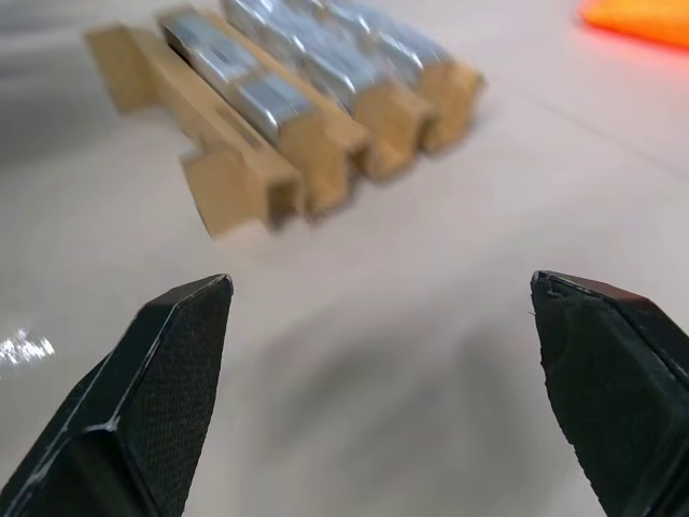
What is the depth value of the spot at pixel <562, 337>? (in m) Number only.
0.084
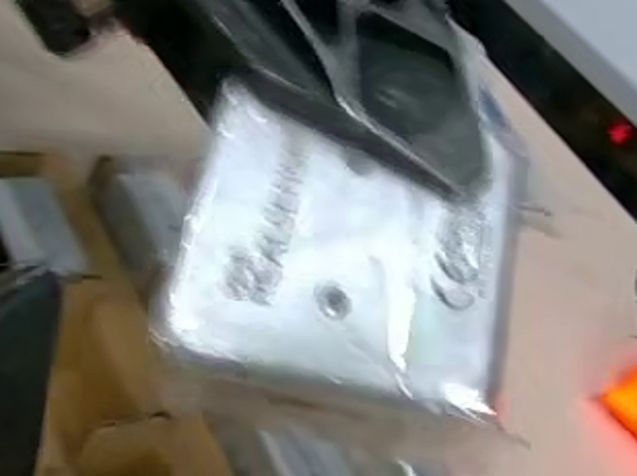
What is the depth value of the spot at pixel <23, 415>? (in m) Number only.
0.085
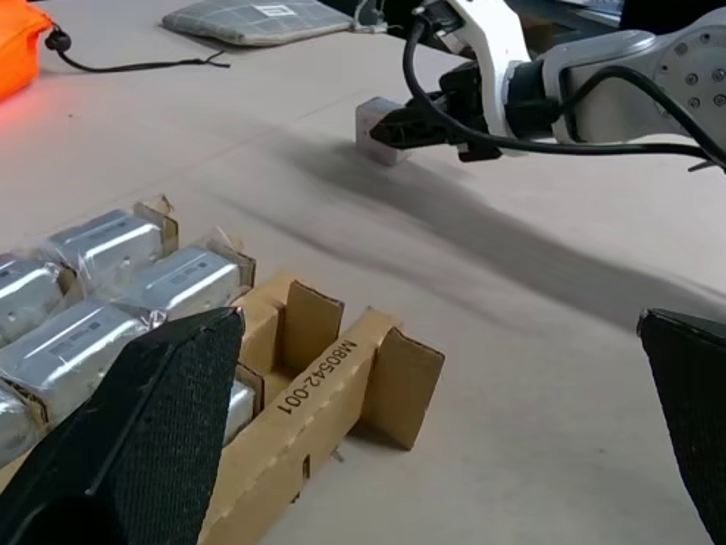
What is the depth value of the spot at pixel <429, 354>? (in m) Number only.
0.208
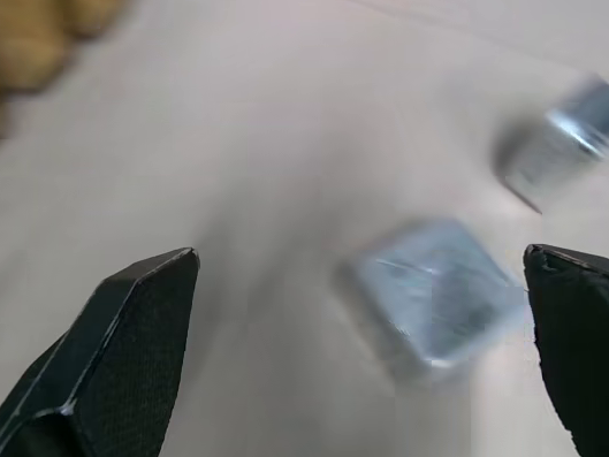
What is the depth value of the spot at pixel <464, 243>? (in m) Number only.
0.147
